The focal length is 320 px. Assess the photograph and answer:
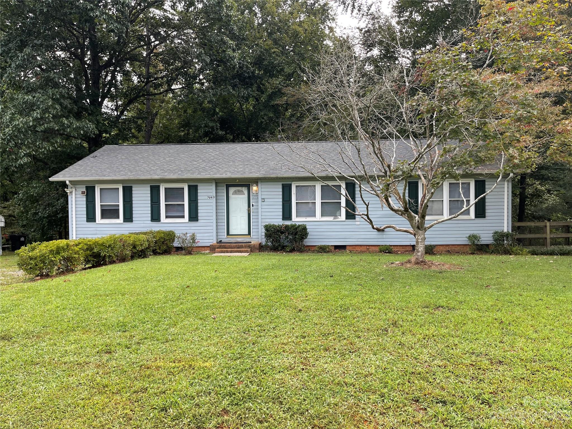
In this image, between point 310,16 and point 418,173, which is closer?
point 418,173

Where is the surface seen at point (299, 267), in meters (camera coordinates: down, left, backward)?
(1.21, -0.31, -7.33)

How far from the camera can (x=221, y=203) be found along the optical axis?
1142cm

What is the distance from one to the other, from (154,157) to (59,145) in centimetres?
545

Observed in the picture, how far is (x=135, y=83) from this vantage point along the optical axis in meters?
20.1

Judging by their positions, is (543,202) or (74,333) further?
(543,202)

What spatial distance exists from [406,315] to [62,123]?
48.1ft

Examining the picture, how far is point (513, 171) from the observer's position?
768 centimetres

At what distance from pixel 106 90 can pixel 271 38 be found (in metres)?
10.0

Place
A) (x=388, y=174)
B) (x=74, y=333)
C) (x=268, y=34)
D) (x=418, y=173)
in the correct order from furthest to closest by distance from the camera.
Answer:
(x=268, y=34), (x=418, y=173), (x=388, y=174), (x=74, y=333)

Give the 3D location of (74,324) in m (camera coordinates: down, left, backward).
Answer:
(1.33, 2.58, -3.88)

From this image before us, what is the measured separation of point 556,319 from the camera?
384 centimetres

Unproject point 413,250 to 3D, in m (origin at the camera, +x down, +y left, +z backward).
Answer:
(1.23, -4.34, -10.87)

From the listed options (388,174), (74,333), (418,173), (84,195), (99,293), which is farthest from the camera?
(84,195)

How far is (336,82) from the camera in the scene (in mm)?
8547

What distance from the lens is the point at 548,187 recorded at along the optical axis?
41.9 feet

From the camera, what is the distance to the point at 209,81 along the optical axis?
689 inches

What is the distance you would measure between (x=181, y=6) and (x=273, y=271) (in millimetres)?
14682

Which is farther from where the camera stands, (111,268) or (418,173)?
(418,173)

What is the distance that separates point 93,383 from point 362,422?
2.15 meters

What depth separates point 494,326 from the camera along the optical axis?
143 inches

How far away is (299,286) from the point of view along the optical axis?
17.9 ft

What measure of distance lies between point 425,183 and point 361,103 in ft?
8.41
